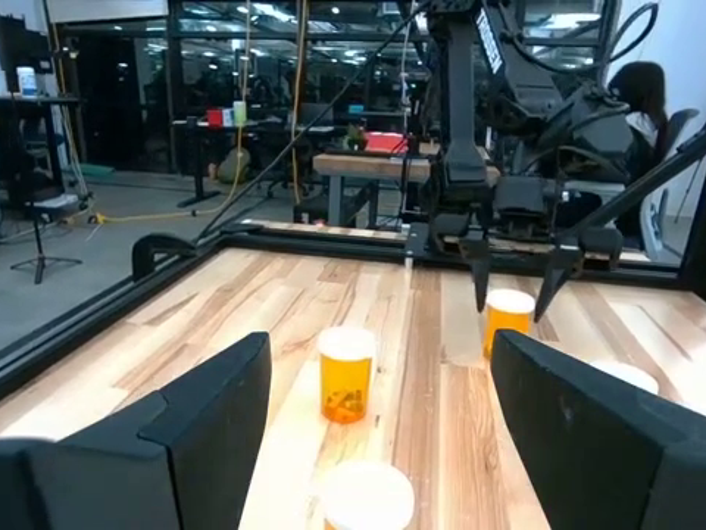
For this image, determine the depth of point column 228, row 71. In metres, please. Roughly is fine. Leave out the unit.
4.1
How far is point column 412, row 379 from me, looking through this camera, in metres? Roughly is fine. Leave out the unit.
0.5
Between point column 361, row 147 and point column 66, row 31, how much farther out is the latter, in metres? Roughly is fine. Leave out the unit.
2.3
